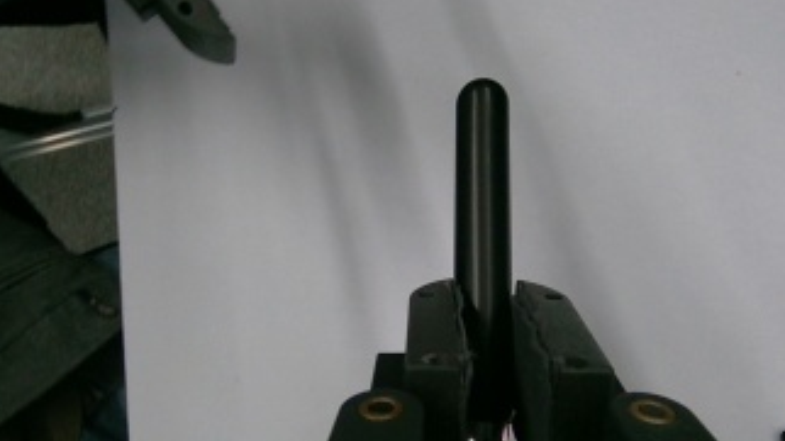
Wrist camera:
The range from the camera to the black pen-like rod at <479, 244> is 91 millimetres.
